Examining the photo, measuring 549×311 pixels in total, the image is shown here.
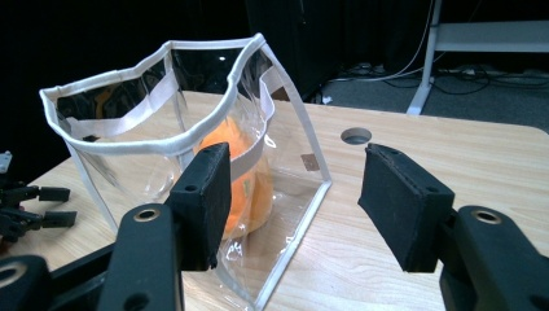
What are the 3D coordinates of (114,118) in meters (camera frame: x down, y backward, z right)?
(-0.047, -0.350, -0.199)

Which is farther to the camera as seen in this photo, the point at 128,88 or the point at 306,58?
the point at 306,58

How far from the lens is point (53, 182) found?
21.21 inches

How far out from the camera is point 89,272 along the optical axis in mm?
66

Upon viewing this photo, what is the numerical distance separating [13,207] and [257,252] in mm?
387

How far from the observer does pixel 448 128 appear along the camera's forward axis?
17.25 inches

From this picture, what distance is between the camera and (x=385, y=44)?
1879 mm

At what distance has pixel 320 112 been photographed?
1.805 feet

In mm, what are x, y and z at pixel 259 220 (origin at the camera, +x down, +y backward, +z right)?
(74, -324, -16)

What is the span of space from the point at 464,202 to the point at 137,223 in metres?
0.372

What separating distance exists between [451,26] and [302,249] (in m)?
1.664

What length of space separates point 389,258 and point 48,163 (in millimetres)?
1184

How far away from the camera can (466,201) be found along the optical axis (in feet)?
1.087

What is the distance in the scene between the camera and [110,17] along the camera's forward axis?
108.0cm

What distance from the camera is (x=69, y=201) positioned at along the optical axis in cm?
48.2

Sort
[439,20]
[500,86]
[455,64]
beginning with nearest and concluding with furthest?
[439,20], [500,86], [455,64]
